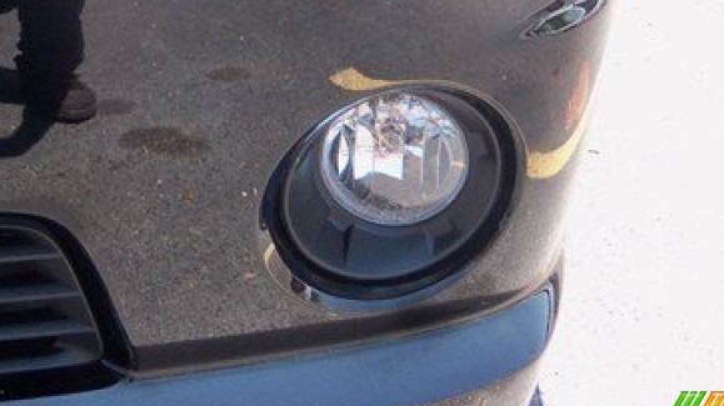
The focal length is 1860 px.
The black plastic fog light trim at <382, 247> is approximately 0.5 feet in width.
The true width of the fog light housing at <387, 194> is 0.6 feet.
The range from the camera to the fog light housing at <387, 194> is 4.0 feet.
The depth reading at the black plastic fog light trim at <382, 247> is 4.0 feet.
